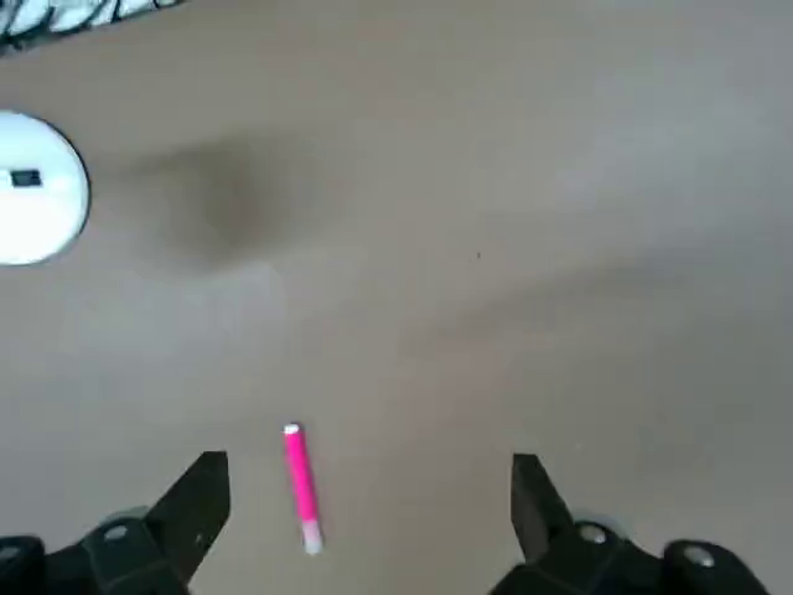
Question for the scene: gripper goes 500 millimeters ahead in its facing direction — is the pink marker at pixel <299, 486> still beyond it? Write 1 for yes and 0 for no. 0
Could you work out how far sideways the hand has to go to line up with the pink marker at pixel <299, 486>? left: 96 millimeters
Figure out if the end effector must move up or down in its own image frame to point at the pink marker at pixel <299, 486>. down
